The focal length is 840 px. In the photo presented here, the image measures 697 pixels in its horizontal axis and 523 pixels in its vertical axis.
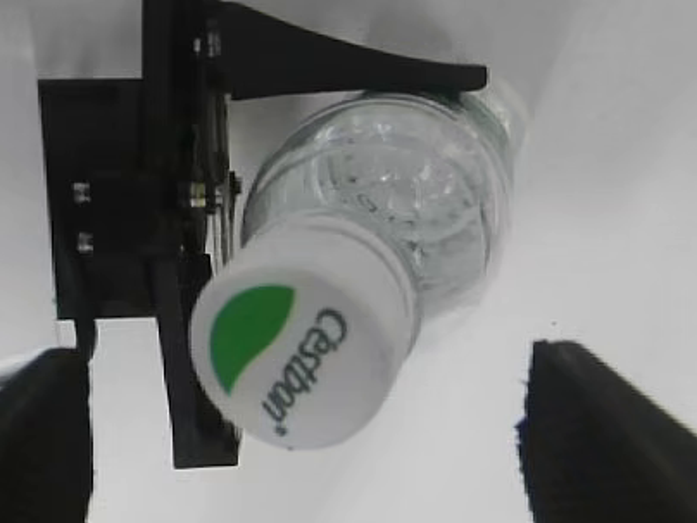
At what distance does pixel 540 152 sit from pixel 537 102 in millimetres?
17

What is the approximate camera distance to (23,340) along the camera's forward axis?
0.521 ft

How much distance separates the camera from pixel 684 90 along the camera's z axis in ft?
0.901

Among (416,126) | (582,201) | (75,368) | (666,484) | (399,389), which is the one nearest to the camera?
(666,484)

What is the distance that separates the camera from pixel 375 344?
123 millimetres

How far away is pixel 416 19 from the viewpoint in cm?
28.3

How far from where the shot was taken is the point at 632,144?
11.09 inches

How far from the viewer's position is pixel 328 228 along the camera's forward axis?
0.427ft

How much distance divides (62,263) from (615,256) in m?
0.183

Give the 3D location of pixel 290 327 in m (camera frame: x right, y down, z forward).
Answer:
(-0.009, 0.010, 0.125)

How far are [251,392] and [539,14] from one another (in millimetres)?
193

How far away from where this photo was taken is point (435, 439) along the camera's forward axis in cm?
32.3

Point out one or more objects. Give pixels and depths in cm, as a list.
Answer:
- cap [306,337]: 12.5 cm

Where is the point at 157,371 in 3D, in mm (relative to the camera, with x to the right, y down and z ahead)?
(-76, 44, 335)

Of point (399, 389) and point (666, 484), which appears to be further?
point (399, 389)

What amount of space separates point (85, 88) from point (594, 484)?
0.161 metres

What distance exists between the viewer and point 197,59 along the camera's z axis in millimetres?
218

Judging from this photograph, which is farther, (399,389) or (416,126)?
(399,389)
